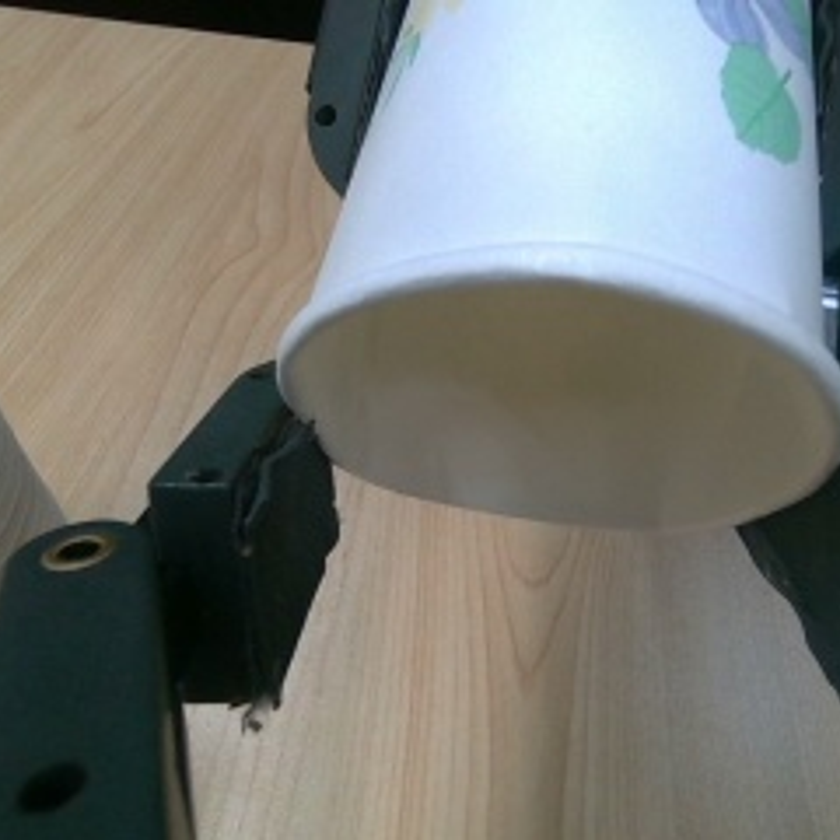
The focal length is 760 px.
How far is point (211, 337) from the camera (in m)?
0.286
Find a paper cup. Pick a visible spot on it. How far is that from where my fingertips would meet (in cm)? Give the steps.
Where the fingertips would meet: pixel (558, 433), depth ≈ 11.2 cm
Paper cup: pixel (645, 159), depth ≈ 6.9 cm
Ahead = object depth - fingertip depth = 6.9 - 11.2 = -4.3 cm
Right of the fingertips ≈ 0.4 cm
Down from the fingertips ≈ -2.6 cm
Distance = √(ahead² + right² + down²) = √((-4.3)² + 0.4² + (-2.6)²) = 5.0 cm
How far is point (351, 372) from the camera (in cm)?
8.6
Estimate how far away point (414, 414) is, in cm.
9.3
